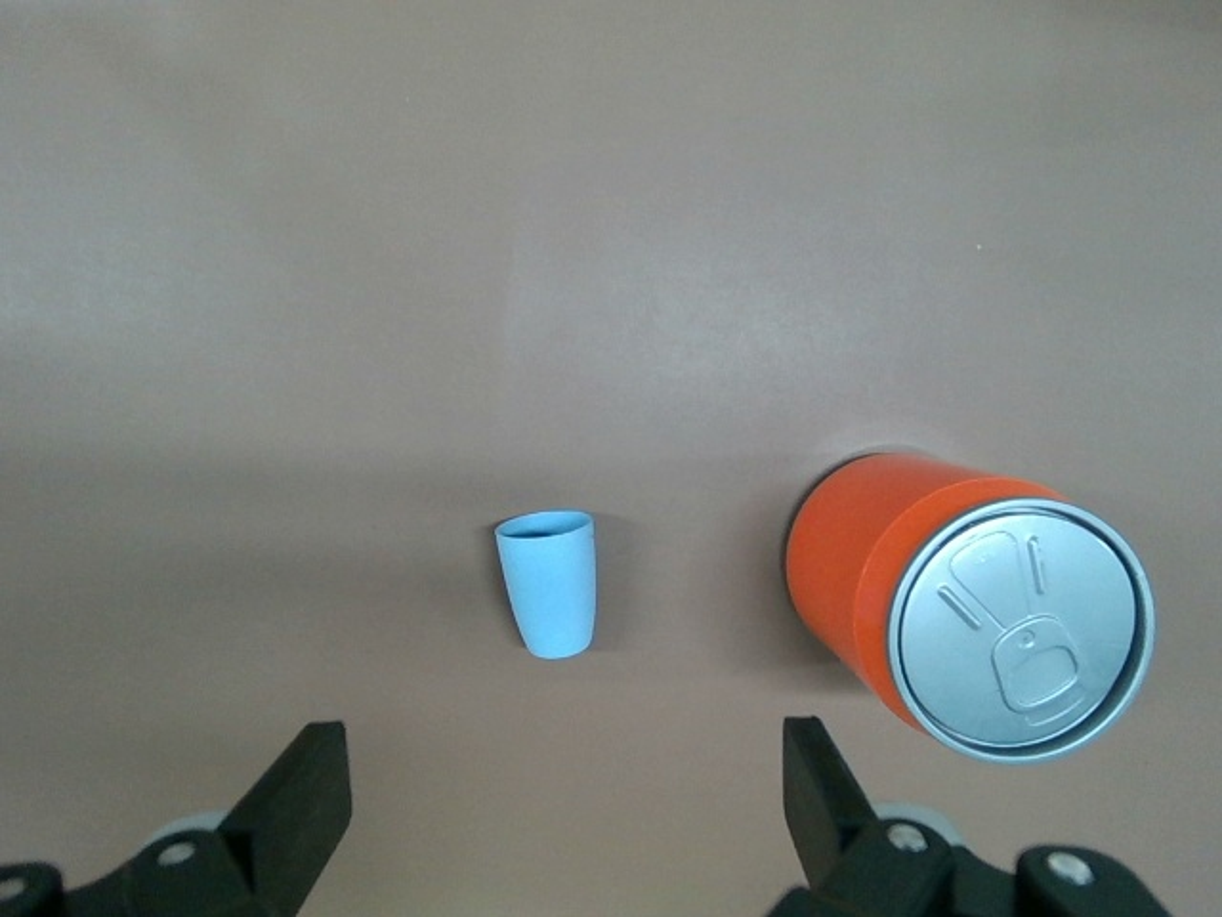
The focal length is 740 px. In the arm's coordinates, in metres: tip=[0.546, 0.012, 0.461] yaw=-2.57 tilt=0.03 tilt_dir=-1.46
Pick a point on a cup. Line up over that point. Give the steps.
Cup: at (545, 549)
Going straight down, the gripper lands at: (590, 484)
Offset right in the picture ≈ -0.035 m
Offset up in the picture ≈ -0.042 m
Picture right, in the arm's axes = (cos(yaw), sin(yaw)) = (cos(-2.57), sin(-2.57)) = (-0.841, -0.541)
Picture up, in the arm's axes = (-sin(yaw), cos(yaw)) = (0.541, -0.841)
Move = offset right · picture right + offset up · picture up = -0.035 · (-0.841, -0.541) + (-0.042) · (0.541, -0.841) = (0.007, 0.054) m
Goal = tip + move = (0.546, 0.012) + (0.007, 0.054) = (0.553, 0.066) m
Distance to move = √(0.007² + 0.054²) = 0.054 m
Lined up already (within 0.02 m)? 0.054 ≥ 0.02, so no
